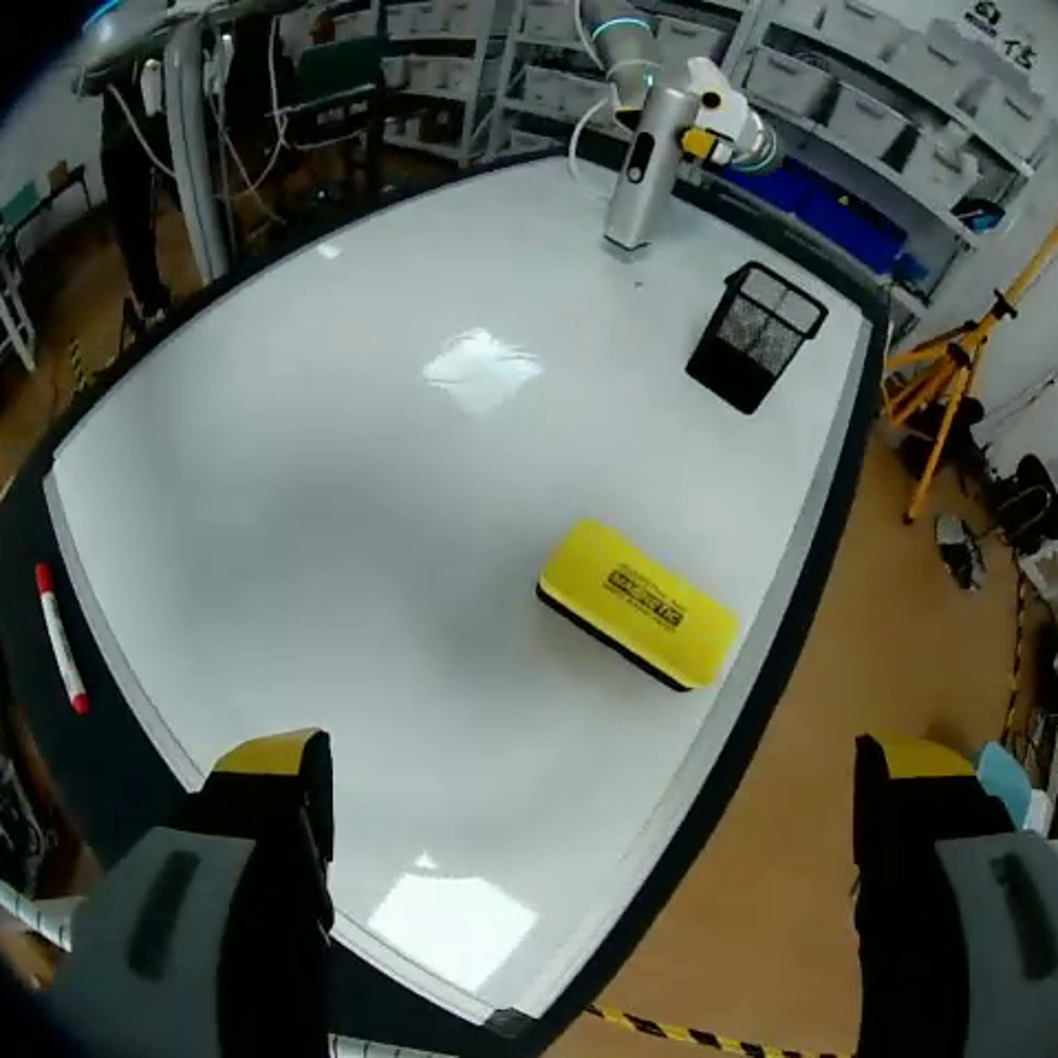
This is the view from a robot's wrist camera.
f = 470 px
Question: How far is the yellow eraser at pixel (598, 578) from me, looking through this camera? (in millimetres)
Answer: 248 mm

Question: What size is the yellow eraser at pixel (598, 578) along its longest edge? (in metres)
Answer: 0.109 m

